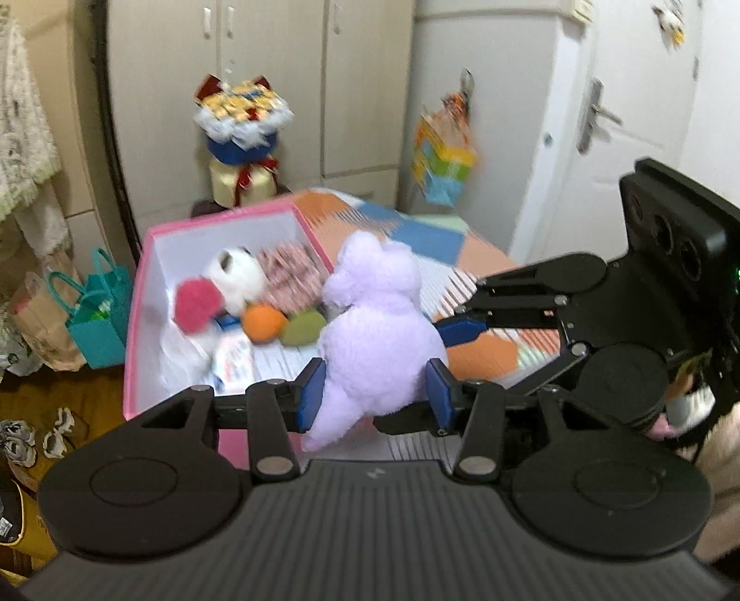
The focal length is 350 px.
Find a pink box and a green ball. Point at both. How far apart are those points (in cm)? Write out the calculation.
Pink box: at (139, 324), depth ≈ 26.2 cm
Green ball: at (303, 328), depth ≈ 38.0 cm
Difference across the image ≈ 13.6 cm
Depth difference = 38.0 - 26.2 = 11.8 cm
Total distance = √(difference across the image² + depth difference²) = √(13.6² + 11.8²) = 18.0 cm
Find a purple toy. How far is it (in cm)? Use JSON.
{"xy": [379, 333], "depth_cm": 15.1}
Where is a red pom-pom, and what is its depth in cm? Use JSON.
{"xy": [197, 305], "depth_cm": 31.6}
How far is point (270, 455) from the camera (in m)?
0.06
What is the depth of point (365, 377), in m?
0.14
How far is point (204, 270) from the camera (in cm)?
43.7
